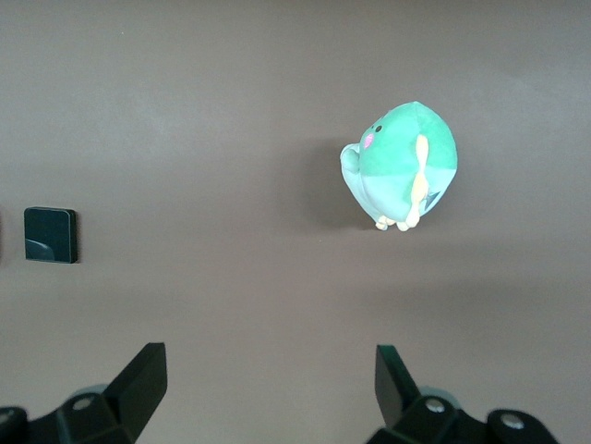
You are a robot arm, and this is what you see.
The scene depth at the phone is fifty-five centimetres.
The estimated width of the phone is eight centimetres.
